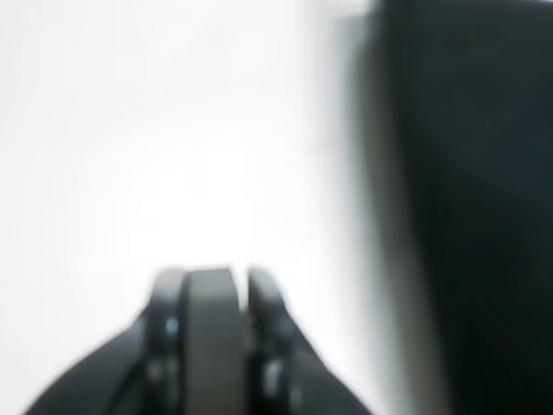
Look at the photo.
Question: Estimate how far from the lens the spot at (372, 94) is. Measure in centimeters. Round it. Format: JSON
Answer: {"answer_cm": 22}

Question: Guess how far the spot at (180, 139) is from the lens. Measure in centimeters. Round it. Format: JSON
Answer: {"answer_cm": 20}

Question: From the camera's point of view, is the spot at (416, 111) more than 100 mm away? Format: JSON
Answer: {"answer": true}

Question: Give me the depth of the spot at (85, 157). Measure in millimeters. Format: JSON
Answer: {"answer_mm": 187}

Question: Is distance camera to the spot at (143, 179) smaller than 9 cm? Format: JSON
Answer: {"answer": false}

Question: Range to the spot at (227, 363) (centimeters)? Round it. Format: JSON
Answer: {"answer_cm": 10}

